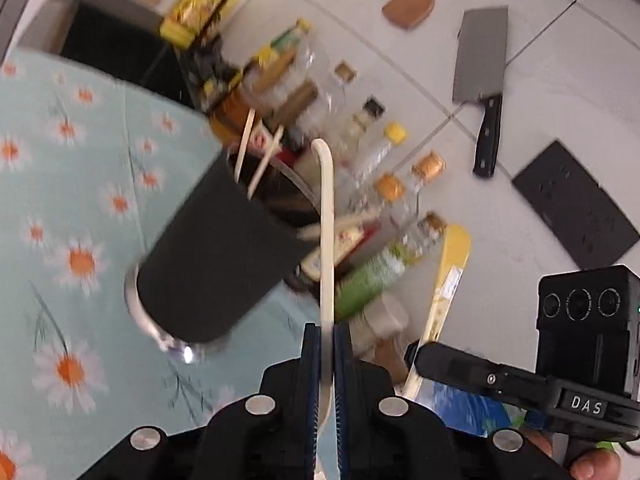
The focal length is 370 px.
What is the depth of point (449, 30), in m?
0.521
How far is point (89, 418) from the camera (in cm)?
19.9
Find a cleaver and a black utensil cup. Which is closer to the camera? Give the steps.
Cleaver: pixel (481, 49), depth ≈ 47.1 cm
Black utensil cup: pixel (225, 248), depth ≈ 24.8 cm
Compare the depths: 24.8 < 47.1
Answer: black utensil cup
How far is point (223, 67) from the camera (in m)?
0.810
